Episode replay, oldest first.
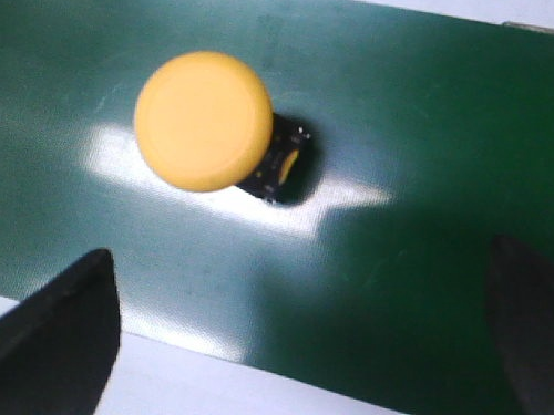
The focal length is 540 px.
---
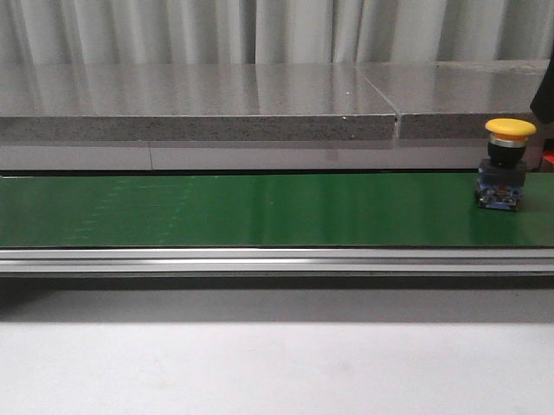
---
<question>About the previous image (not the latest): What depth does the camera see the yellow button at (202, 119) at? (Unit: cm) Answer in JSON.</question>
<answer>{"answer_cm": 14.2}</answer>
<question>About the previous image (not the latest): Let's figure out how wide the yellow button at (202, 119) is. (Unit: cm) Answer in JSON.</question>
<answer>{"answer_cm": 3.7}</answer>
